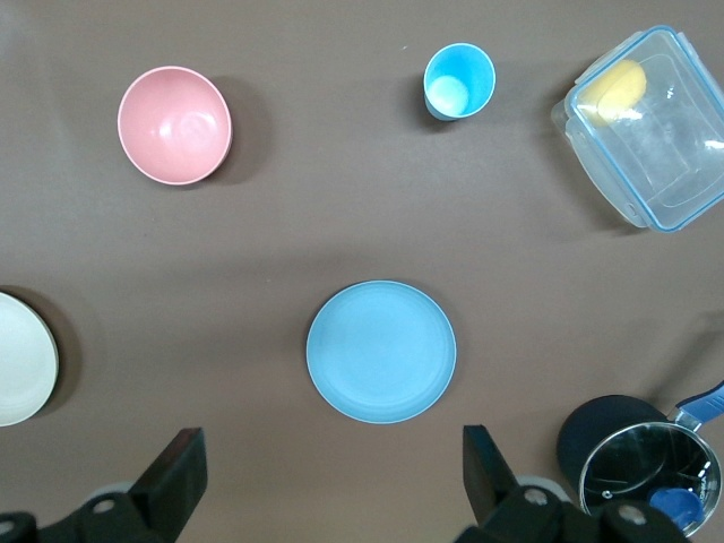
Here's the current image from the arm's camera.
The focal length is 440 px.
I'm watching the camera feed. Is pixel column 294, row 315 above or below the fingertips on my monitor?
above
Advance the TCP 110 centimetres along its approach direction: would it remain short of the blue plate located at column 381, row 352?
no
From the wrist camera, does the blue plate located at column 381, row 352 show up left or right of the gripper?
right
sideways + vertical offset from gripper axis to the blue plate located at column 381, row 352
3.8 centimetres right, 10.1 centimetres down
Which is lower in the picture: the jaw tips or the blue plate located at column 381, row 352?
the jaw tips
